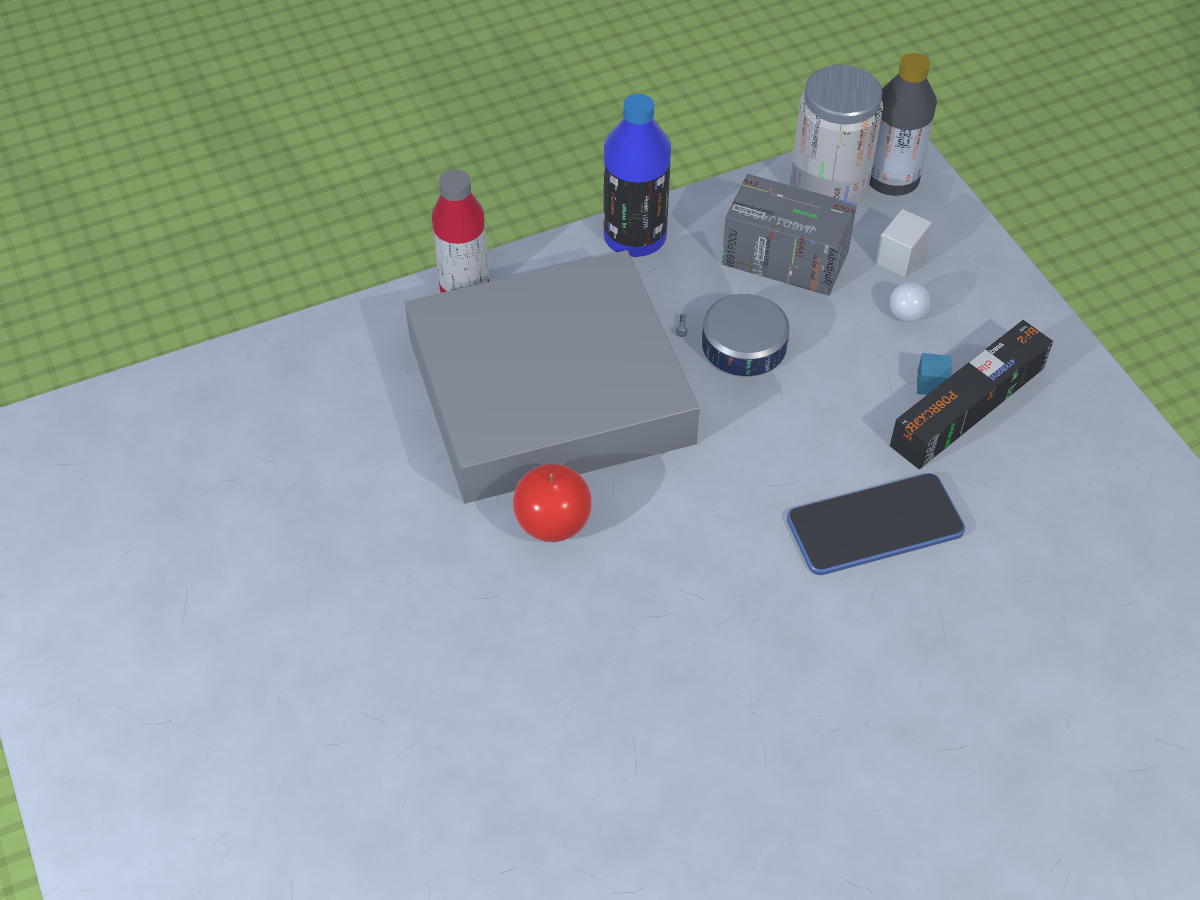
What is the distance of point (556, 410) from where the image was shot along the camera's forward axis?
59.51 inches

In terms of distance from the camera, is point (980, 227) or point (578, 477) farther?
point (980, 227)

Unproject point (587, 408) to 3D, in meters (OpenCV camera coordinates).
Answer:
(-0.012, -0.038, 1.513)

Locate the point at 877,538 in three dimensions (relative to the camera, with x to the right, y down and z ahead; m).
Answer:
(0.252, 0.080, 1.485)

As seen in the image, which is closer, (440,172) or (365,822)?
(365,822)

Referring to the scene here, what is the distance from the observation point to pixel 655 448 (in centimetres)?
154.2

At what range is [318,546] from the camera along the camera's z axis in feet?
4.881

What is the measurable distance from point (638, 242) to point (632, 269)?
0.080 meters

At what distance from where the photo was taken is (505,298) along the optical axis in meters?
1.595

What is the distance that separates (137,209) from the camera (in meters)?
2.692

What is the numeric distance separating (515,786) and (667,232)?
65.1cm

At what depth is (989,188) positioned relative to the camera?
2.728 metres

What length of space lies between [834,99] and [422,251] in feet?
3.660

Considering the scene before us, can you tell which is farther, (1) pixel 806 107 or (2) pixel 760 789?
(1) pixel 806 107

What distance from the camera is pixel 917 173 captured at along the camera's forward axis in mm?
1748

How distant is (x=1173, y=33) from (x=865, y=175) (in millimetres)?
1539

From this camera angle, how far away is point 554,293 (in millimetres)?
1599
